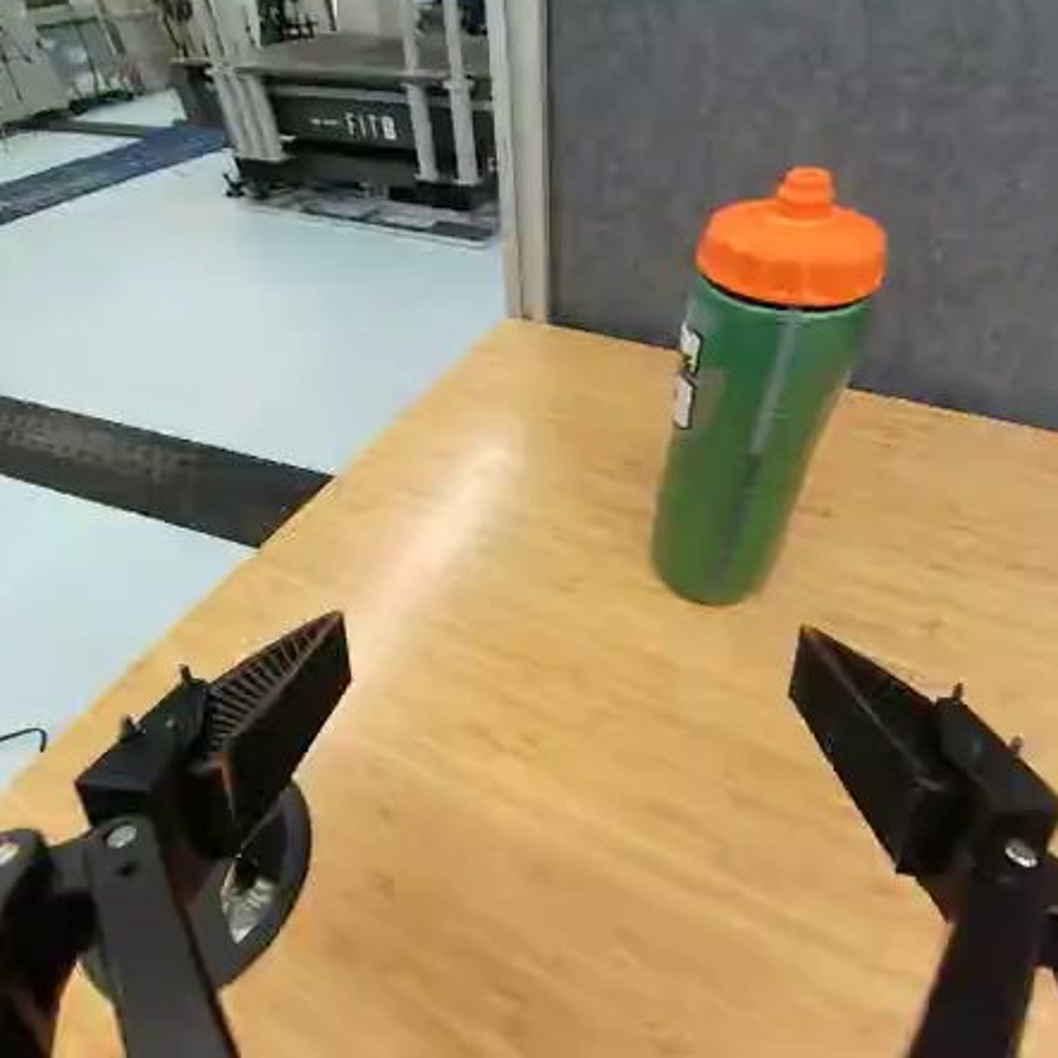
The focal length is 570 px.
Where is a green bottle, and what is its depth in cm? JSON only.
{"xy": [789, 263], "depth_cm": 20.5}
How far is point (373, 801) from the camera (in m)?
0.260
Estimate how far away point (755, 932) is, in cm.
22.5
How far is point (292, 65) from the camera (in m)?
2.215
